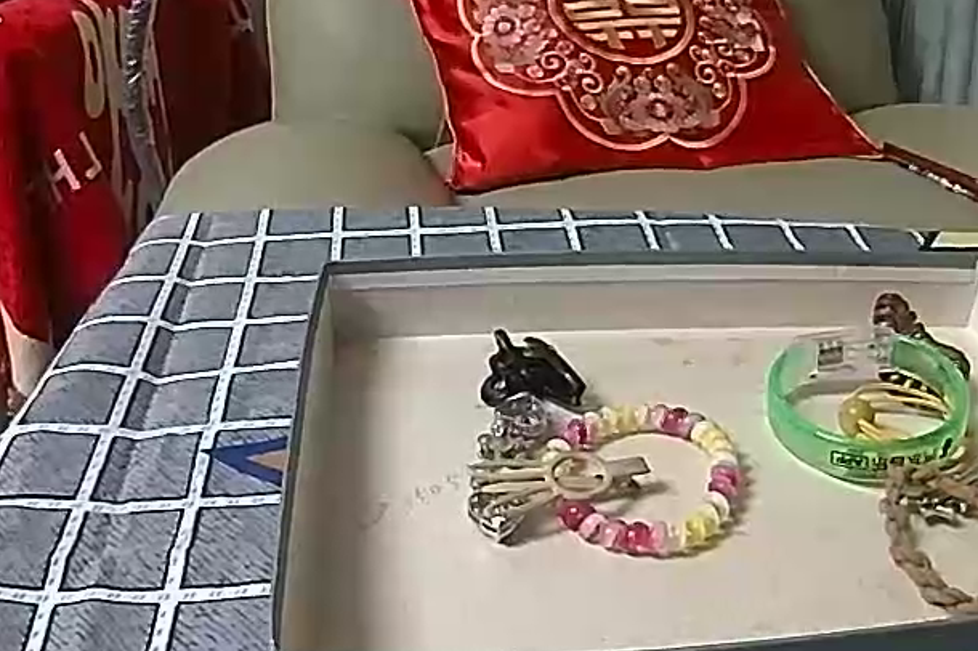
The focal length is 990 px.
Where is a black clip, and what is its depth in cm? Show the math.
Position in the image: (528, 369)
Edge pixels: (490, 369), (586, 386)
Span in the image = √((586 - 490)² + (386 - 369)²) = 97 px
Real span ≈ 3.4 cm
Distance = focal length × real span / span in the image = 990 × 3.4 / 97 = 34.7 cm
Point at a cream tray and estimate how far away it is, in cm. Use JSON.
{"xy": [375, 629], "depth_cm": 26.4}
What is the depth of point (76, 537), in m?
0.306
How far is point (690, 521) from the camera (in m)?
0.282
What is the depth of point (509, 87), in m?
0.858
